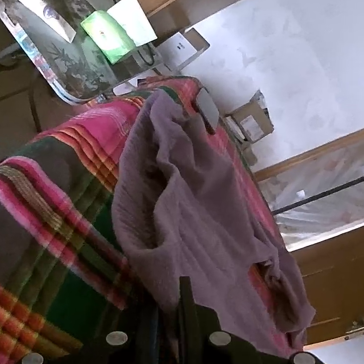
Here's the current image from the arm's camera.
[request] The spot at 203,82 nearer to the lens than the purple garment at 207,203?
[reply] No
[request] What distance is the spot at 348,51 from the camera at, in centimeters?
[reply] I'd estimate 120.7 cm.
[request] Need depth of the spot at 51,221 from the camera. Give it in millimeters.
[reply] 156 mm from the camera.
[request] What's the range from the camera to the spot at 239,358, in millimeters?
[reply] About 65 mm.
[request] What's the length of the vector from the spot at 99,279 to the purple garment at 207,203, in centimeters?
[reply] Somewhere around 16.5 cm.
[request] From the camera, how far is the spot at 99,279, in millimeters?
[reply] 170 mm or so.
